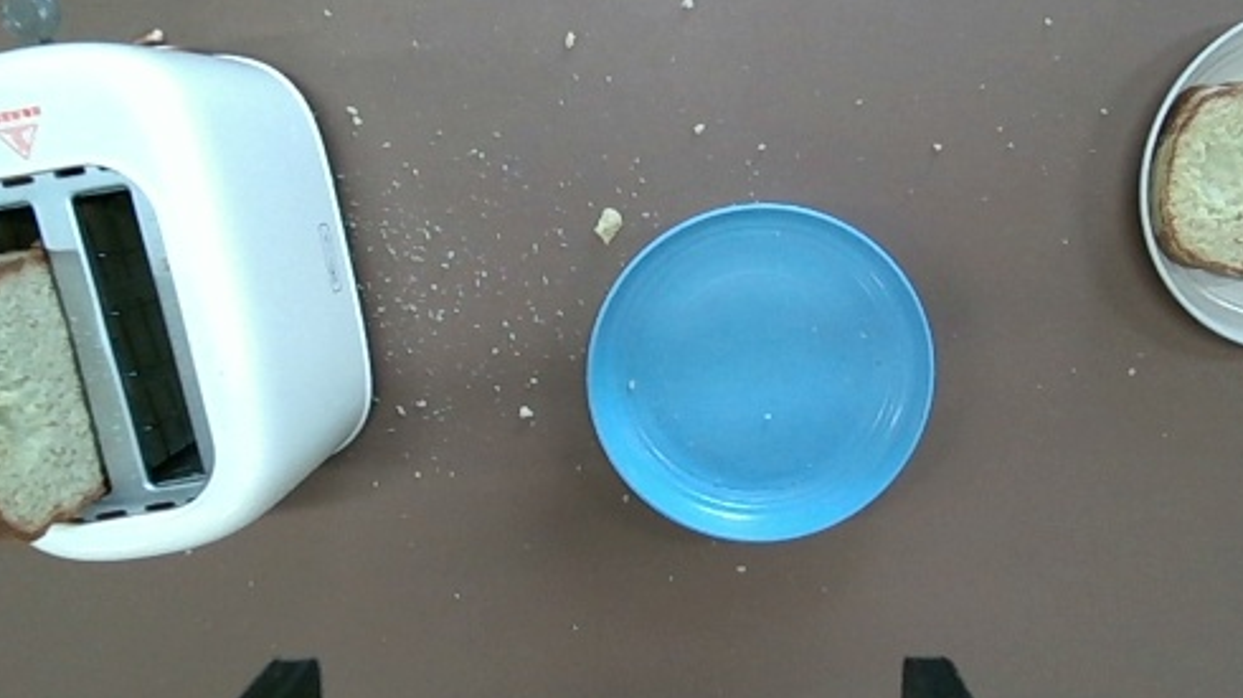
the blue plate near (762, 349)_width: 8 inches
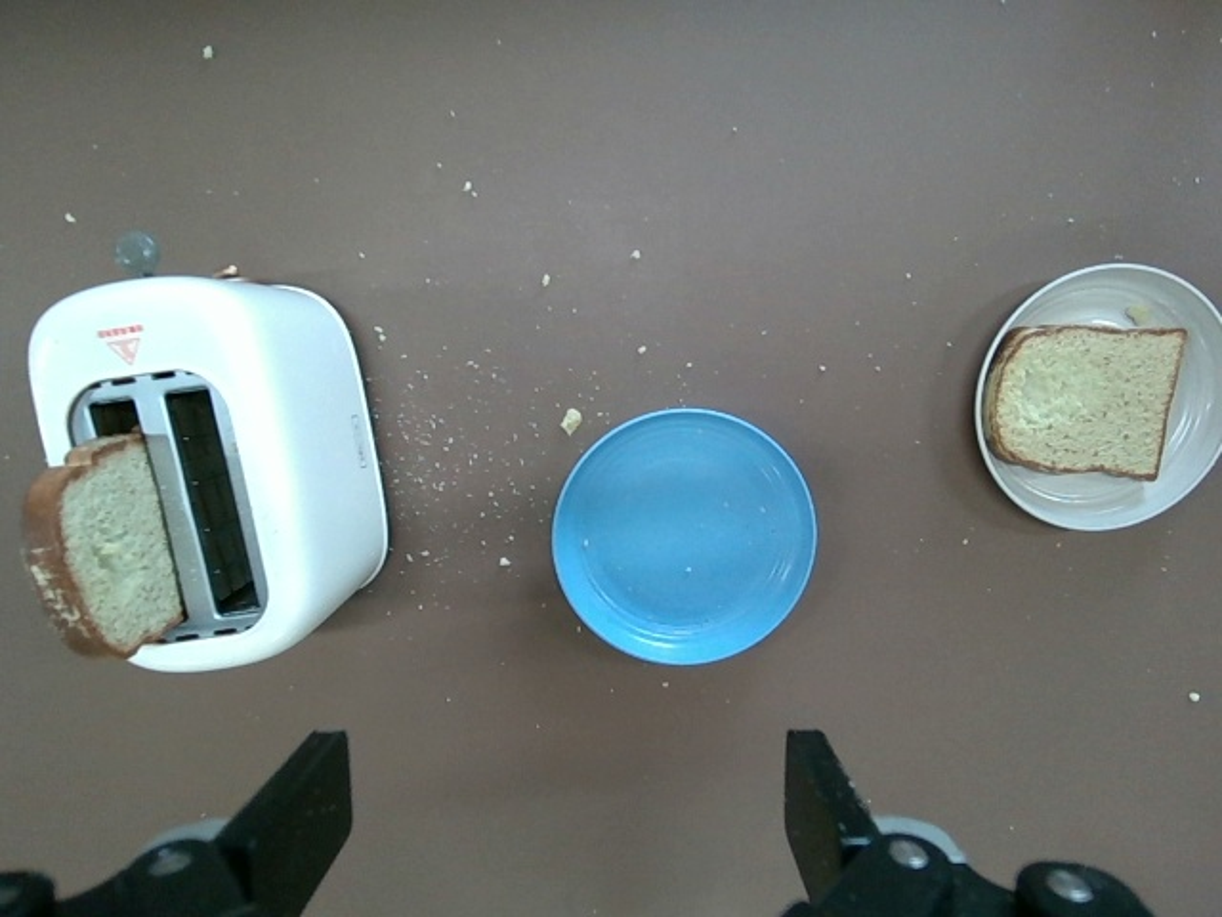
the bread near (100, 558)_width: 3 inches
